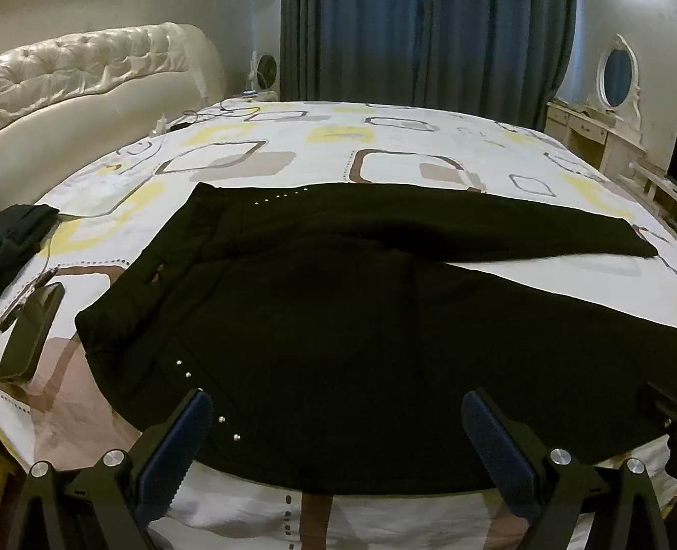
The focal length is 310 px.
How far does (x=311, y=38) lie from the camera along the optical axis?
2392 millimetres

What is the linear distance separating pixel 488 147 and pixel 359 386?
0.954 m

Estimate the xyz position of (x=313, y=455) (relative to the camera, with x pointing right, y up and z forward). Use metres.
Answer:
(-0.015, -0.106, 0.161)

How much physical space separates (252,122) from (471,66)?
257.2cm

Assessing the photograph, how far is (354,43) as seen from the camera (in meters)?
2.389

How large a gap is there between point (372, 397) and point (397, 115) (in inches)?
50.00

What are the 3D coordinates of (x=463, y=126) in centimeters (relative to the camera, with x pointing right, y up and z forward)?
(52.3, 63.8, 113.4)

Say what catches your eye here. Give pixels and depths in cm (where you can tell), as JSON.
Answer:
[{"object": "phone", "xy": [30, 331]}, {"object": "black pants", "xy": [334, 331], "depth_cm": 23.1}, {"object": "bed", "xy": [385, 127], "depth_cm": 92.5}]

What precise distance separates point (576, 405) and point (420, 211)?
300 mm

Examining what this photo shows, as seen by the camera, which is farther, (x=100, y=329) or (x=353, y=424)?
(x=100, y=329)

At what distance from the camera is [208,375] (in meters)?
0.200

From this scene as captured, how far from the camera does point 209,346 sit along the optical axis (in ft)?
0.724

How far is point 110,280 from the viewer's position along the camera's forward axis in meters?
0.305

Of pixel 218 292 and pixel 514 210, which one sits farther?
pixel 514 210

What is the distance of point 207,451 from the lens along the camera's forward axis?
0.157 m

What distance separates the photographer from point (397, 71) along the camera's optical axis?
2517 mm

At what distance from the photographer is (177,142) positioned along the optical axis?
0.861 meters

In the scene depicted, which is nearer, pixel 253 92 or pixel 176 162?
pixel 176 162
